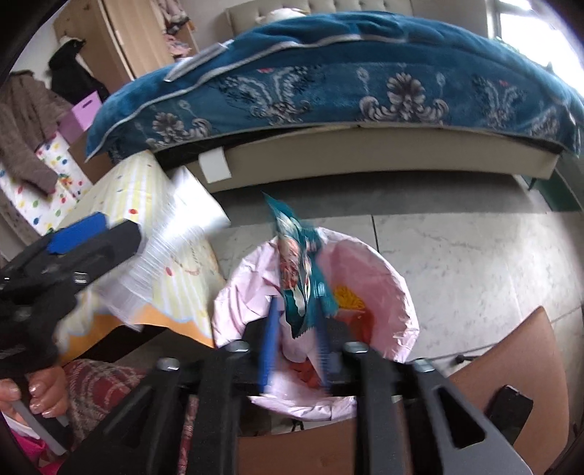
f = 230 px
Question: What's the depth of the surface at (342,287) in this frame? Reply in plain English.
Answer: The depth of the surface at (342,287) is 40.1 centimetres.

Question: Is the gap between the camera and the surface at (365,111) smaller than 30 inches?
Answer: Yes

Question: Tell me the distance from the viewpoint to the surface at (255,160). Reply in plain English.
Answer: The surface at (255,160) sits 58.6 centimetres from the camera.

